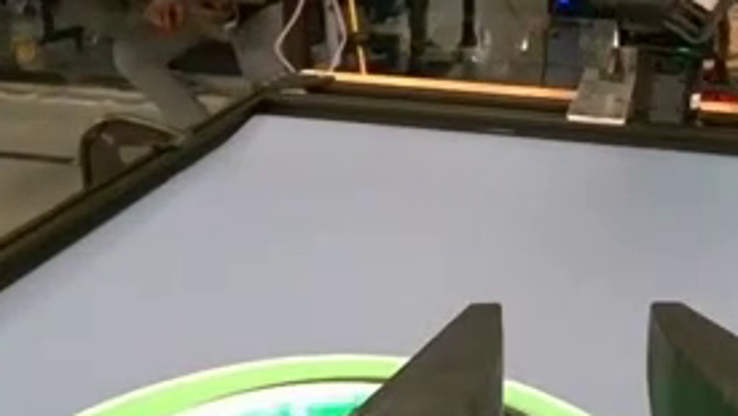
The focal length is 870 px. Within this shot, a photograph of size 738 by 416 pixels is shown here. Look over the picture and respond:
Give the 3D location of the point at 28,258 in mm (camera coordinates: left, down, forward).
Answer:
(192, 29, 529)

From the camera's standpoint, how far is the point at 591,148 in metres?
0.691

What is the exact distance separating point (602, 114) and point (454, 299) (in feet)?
1.083

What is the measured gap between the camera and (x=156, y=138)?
68.5 centimetres

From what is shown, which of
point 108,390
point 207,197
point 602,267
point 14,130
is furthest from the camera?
point 14,130

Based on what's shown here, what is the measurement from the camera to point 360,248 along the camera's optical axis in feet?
1.779

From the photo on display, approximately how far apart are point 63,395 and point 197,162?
29.4 centimetres

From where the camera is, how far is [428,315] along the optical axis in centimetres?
46.4

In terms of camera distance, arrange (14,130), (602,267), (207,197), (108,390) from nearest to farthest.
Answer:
(108,390) → (602,267) → (207,197) → (14,130)

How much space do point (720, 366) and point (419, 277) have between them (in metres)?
0.421

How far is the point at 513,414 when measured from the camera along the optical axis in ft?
1.061

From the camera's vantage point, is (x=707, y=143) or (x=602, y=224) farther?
(x=707, y=143)

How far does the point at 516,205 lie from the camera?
1.943 feet

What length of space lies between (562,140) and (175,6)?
4.661ft

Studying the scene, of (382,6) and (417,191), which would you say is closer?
(417,191)

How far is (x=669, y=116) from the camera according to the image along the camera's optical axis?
71.5 centimetres

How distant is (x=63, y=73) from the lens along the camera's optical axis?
360.1 cm

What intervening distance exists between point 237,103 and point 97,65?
2.990 m

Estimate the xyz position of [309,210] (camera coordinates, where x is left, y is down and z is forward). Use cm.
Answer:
(3.7, 0.1, 59.7)

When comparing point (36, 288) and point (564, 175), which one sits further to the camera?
point (564, 175)

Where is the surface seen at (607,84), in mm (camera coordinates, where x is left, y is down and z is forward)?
(-226, -117, 798)

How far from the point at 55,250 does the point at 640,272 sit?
348mm

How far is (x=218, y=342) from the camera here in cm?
44.9
